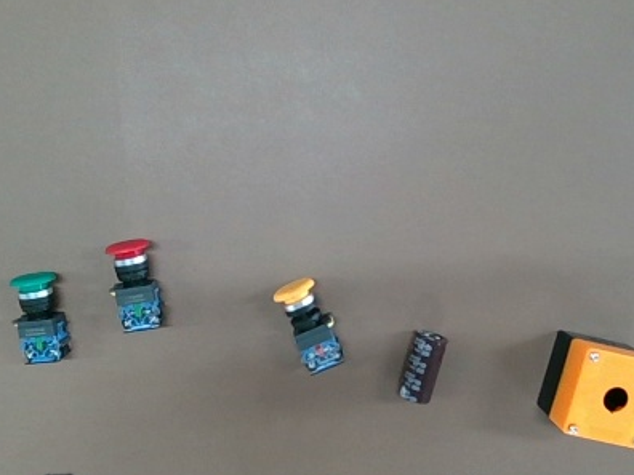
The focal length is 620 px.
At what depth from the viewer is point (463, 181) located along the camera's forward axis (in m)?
0.56

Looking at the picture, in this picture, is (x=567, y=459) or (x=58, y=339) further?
(x=567, y=459)

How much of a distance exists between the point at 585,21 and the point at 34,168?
49.9 centimetres

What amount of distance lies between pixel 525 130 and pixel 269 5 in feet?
0.81

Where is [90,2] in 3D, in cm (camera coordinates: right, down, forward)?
(-19.4, -20.1, 53.5)

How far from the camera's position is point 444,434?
584 mm

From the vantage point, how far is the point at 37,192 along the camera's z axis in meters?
0.55

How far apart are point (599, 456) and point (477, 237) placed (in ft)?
0.81

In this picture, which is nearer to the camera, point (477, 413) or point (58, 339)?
point (58, 339)

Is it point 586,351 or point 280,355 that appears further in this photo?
point 280,355

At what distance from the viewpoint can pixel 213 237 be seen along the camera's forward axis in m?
0.56

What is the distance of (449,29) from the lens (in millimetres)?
543

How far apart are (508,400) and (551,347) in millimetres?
64

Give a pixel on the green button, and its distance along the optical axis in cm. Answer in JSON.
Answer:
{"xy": [34, 304], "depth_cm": 53.6}

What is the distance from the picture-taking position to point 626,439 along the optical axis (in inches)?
20.39

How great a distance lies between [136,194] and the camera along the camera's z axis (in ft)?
1.81

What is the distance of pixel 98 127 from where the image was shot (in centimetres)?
54.6

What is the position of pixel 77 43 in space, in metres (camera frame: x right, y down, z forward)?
(-0.207, -0.167, 0.538)
